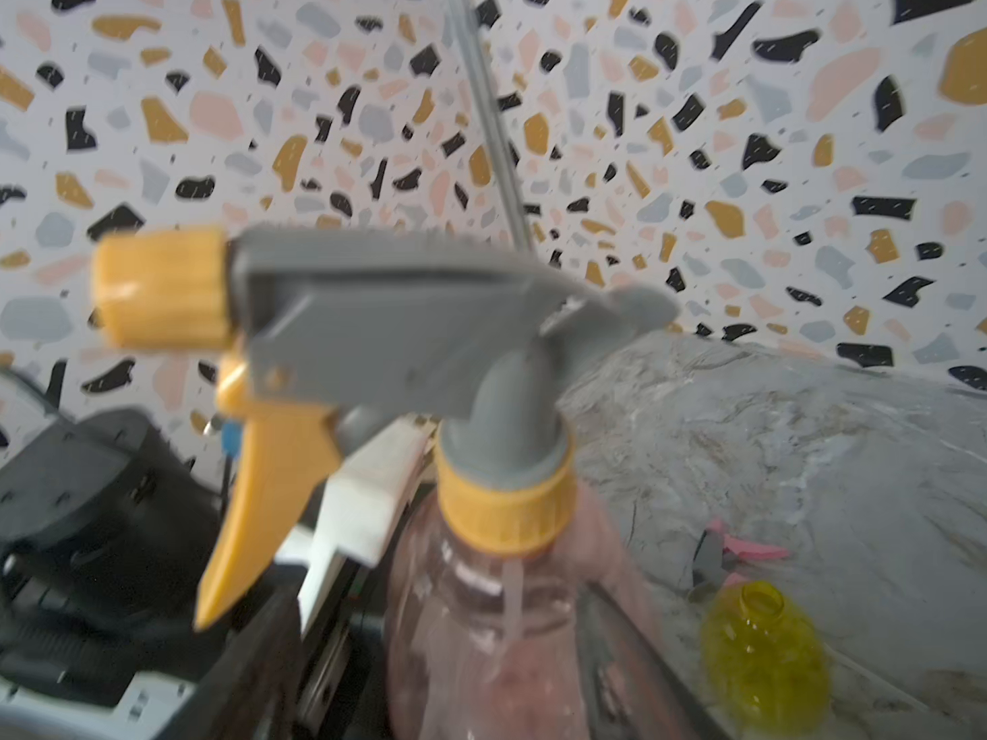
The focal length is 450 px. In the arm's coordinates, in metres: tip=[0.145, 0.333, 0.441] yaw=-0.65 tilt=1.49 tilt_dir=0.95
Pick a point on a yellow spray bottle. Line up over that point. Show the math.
Yellow spray bottle: at (763, 657)
Where the gripper would land: below the image
Error right in the image ≈ 0.121 m
Error up in the image ≈ 0.121 m
Image right, in the arm's axes = (cos(yaw), sin(yaw)) = (cos(-0.65), sin(-0.65)) = (0.796, -0.605)
Image up, in the arm's axes = (-sin(yaw), cos(yaw)) = (0.605, 0.796)
Move = error right × image right + error up × image up = 0.121 × (0.796, -0.605) + 0.121 × (0.605, 0.796) = (0.170, 0.023) m
Target = tip + move = (0.145, 0.333) + (0.170, 0.023) = (0.315, 0.356) m
Length of the move = √(0.170² + 0.023²) = 0.172 m
Lined up before the move (within 0.02 m)? 0.172 ≥ 0.02, so no
